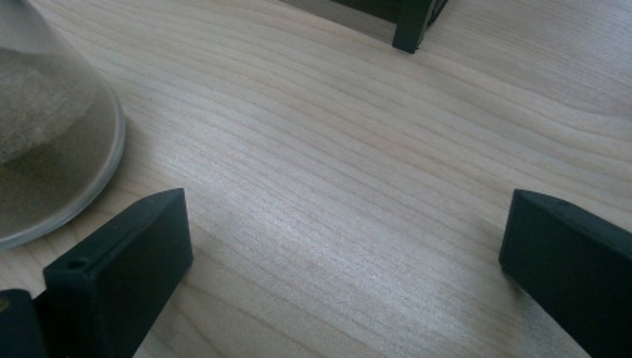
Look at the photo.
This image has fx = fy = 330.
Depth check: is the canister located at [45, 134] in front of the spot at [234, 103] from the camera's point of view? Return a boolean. True
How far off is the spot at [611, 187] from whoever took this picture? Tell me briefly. Estimated at 80 mm.
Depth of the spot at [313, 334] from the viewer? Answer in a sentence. It's 64 mm away.
